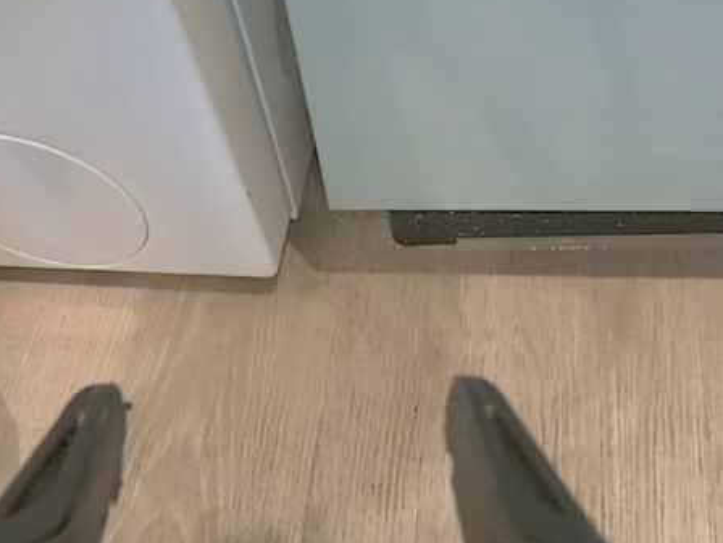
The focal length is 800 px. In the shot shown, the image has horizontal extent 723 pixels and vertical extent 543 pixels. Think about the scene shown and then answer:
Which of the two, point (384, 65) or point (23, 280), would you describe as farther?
point (23, 280)

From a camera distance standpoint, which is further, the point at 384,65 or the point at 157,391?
the point at 157,391

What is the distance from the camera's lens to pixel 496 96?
0.962 feet

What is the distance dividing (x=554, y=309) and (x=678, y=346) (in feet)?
0.203

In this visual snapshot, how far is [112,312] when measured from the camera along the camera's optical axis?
0.451m

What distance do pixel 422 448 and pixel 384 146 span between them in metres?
0.154

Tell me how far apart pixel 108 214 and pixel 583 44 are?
9.08 inches

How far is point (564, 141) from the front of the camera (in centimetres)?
31.2

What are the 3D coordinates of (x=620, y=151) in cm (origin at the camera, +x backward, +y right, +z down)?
(-31.4, 9.9, -4.6)

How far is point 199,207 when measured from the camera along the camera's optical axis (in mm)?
367

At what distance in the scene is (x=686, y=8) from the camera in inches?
10.00

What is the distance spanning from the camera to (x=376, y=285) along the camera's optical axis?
0.444m

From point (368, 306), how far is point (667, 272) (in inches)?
6.23

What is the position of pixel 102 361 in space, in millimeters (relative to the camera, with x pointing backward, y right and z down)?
(-434, -147, 52)

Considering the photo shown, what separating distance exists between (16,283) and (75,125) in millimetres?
188

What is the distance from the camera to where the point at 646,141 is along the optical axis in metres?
0.308

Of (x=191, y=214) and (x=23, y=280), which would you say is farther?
(x=23, y=280)

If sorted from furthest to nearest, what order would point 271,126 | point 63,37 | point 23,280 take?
point 23,280 > point 271,126 > point 63,37

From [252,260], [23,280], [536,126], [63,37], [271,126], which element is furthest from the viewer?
[23,280]

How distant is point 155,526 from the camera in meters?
0.382

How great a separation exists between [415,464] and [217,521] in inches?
3.97

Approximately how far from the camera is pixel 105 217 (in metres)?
0.381

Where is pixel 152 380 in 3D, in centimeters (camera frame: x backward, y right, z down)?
(-42.4, -11.5, 6.1)
